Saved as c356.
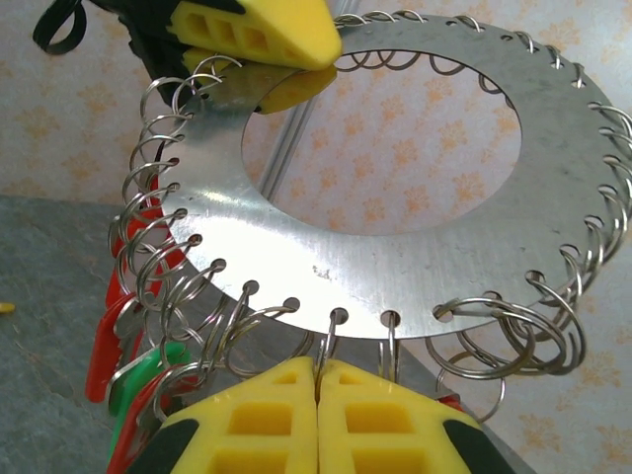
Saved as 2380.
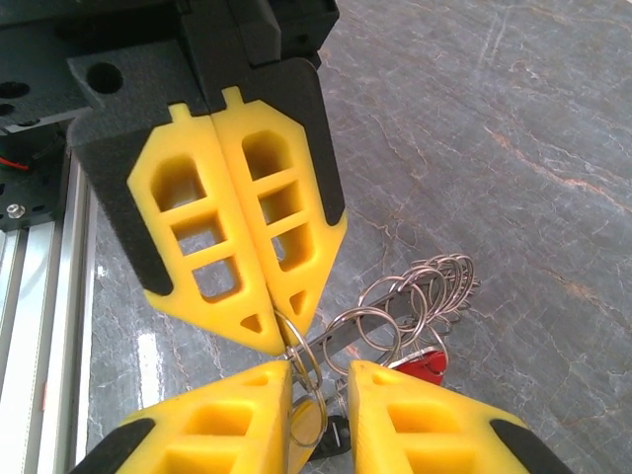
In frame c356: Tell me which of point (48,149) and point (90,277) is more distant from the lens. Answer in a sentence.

When point (48,149) and point (90,277) are compared by camera distance, the farther is point (48,149).

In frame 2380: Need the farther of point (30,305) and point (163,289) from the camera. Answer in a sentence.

Comparing how far point (30,305) and point (163,289) are from the camera, the farther is point (30,305).

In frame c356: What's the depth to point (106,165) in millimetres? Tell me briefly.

Point (106,165) sits 698 mm from the camera.

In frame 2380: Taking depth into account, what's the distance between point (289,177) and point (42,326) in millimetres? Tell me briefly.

As the crow flies, point (289,177) to point (42,326) is 293 mm.

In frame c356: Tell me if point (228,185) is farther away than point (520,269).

Yes

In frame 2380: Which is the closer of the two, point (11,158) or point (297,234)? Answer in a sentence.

Between point (11,158) and point (297,234), the lens is nearest to point (297,234).

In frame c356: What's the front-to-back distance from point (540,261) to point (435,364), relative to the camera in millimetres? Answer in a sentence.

The distance from the camera to point (435,364) minus the distance to point (540,261) comes out to 551 mm.

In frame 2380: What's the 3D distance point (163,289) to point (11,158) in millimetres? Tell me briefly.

Point (163,289) and point (11,158) sit about 375 mm from each other.

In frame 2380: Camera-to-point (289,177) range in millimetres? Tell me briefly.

The distance between the lens and point (289,177) is 94 mm.

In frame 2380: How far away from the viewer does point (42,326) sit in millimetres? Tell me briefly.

The scene depth at point (42,326) is 289 mm.

